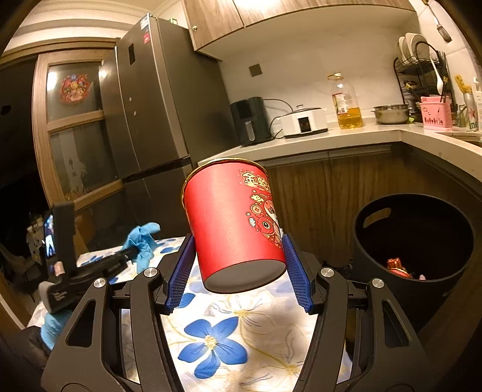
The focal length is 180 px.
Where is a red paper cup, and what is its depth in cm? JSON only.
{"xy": [235, 223], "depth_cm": 10.4}
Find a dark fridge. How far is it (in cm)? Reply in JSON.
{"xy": [157, 105], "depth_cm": 77.5}
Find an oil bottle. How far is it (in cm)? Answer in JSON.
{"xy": [346, 102], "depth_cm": 80.7}
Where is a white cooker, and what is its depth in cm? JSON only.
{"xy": [304, 122], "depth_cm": 86.8}
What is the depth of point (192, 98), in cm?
92.7
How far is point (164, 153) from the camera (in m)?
0.865
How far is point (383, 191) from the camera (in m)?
0.614
